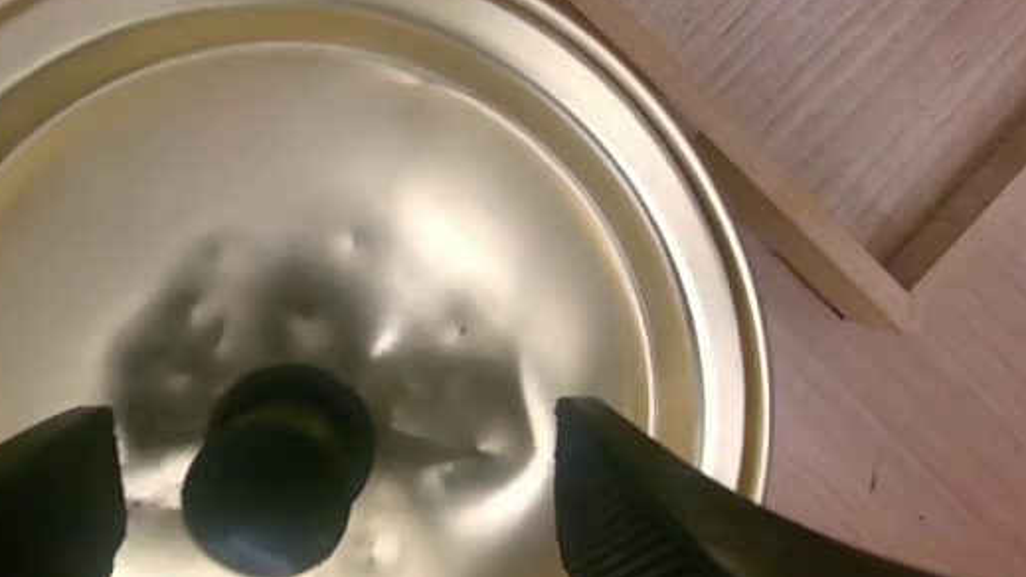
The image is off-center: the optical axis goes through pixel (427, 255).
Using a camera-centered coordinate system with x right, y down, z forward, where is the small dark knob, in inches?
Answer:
[-0.8, 1.1, 4.0]
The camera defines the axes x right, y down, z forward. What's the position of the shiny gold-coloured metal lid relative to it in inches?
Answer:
[-1.5, -0.7, 5.1]
